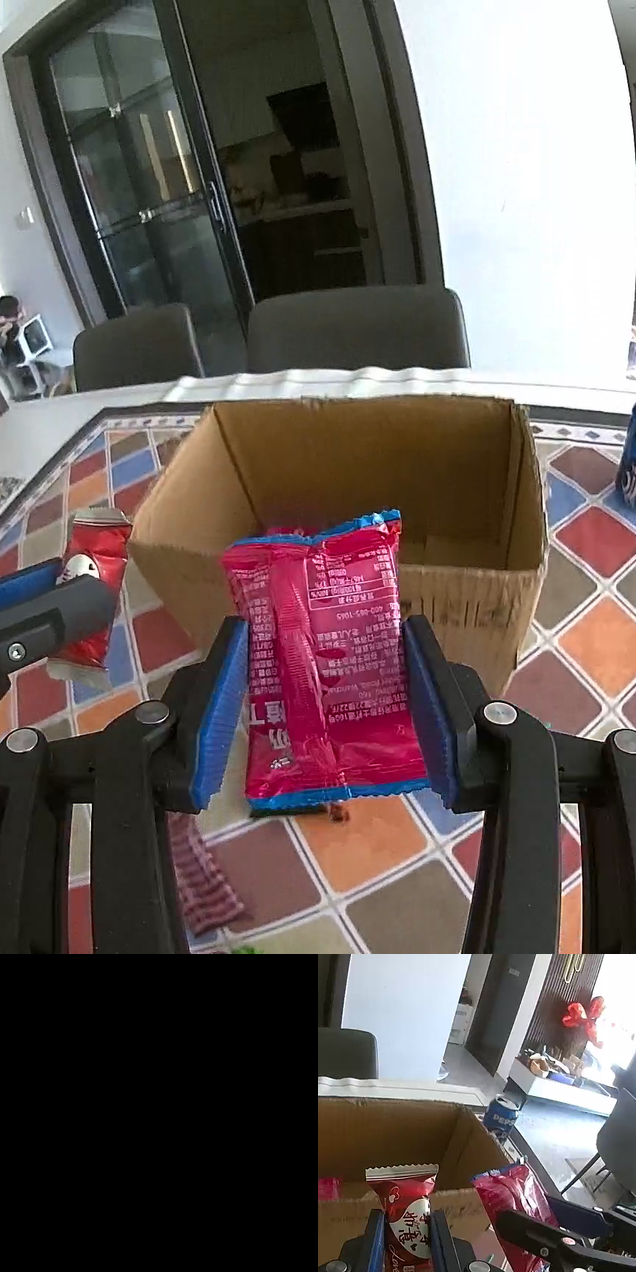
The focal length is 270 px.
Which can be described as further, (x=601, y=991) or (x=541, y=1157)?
(x=601, y=991)

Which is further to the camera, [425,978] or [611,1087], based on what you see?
[611,1087]

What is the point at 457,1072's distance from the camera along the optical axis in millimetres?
2842

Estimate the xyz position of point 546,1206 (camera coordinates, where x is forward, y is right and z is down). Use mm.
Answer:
(170, 50, 60)

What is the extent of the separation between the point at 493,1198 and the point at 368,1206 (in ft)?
0.336

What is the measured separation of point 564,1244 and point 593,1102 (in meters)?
3.125

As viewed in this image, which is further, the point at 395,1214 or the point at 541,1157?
the point at 541,1157

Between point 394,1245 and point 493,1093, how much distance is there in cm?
259.9

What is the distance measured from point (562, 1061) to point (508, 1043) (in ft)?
1.963

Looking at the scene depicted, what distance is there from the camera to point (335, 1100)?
27.1cm

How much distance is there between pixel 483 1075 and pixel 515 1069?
1.630 feet

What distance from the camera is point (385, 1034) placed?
4.291 ft

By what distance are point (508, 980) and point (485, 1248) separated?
3314mm

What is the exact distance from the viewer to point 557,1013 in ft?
8.222

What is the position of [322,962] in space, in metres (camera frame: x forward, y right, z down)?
(1.068, -0.726, -0.833)

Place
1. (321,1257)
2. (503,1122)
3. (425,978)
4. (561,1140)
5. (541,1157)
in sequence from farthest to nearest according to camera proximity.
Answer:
(561,1140) > (541,1157) > (425,978) > (503,1122) > (321,1257)

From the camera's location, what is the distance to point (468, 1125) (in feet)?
1.169

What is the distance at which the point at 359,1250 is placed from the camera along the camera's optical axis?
7.6 cm

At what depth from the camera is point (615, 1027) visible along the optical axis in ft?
9.268

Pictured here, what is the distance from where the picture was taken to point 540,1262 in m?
0.143

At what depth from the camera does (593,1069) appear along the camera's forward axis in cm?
301.7

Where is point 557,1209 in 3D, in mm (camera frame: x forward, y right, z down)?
(169, 58, 63)

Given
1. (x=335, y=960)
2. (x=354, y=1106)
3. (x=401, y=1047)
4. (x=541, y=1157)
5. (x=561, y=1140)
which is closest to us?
(x=354, y=1106)
